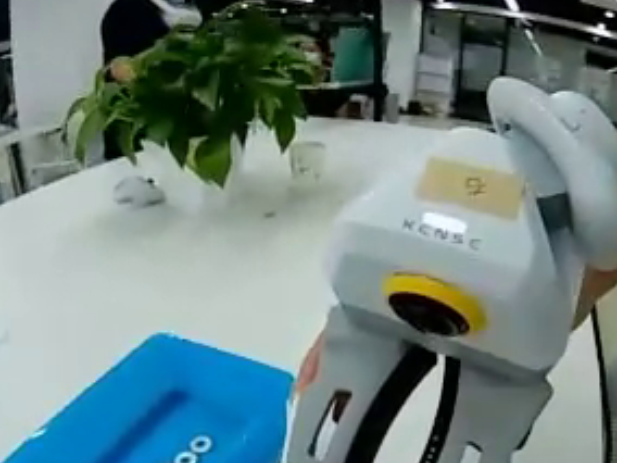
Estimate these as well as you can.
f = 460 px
Prompt: Next: pixel (81, 61) or pixel (85, 127), which is closer to the camera?
Response: Of pixel (81, 61) and pixel (85, 127), nearest the camera position is pixel (85, 127).

Prompt: Give me the range from the camera to pixel (368, 48).
Response: In this image, the depth of pixel (368, 48) is roughly 71.3 in.

Prompt: So how far away from us is pixel (155, 303) in this picture?
Response: The range from the camera to pixel (155, 303) is 18.6 in.

Prompt: how far is pixel (368, 48) from pixel (242, 179) in real life
Response: Measured in 3D, the distance from pixel (242, 179) to pixel (368, 48) is 45.2 in.

Prompt: Now find how far pixel (155, 303) is from pixel (81, 61).
Response: The distance from pixel (81, 61) to pixel (155, 303) is 122.9 in.

Prompt: How do pixel (127, 318) and pixel (487, 414) compare, which is closer to the camera?
Response: Comparing pixel (127, 318) with pixel (487, 414), the nearer to the camera is pixel (487, 414).

